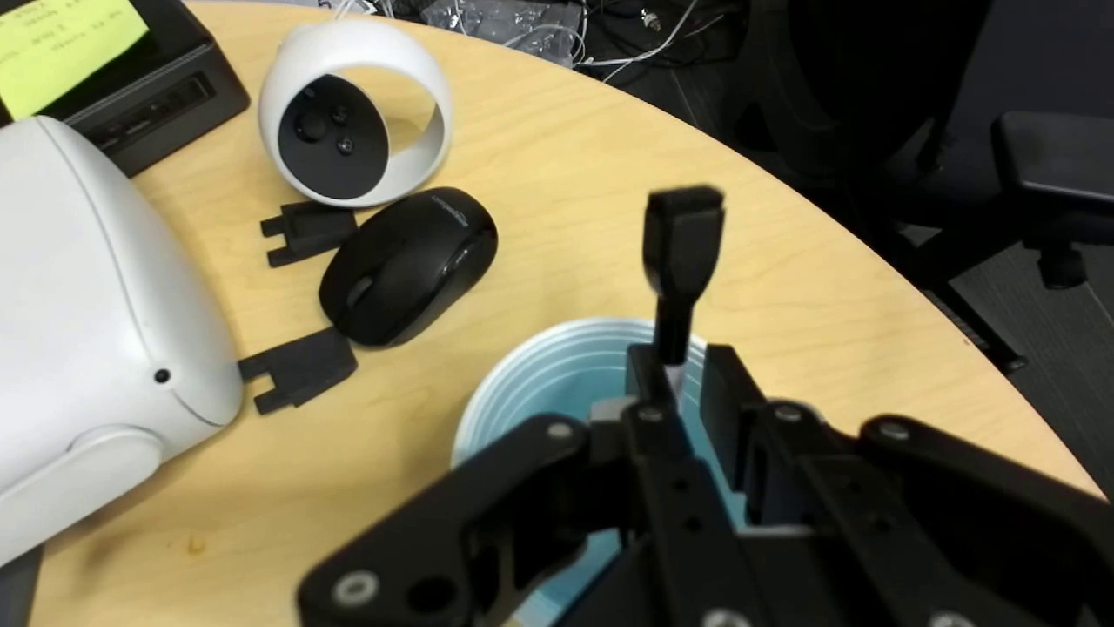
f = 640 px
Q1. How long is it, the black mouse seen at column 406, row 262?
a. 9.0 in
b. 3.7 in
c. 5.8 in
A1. b

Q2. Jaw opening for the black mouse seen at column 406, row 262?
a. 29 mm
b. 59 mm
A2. b

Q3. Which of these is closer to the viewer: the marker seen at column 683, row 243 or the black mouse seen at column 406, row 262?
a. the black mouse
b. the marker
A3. b

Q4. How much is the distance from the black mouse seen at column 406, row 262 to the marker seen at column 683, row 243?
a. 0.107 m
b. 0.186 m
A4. b

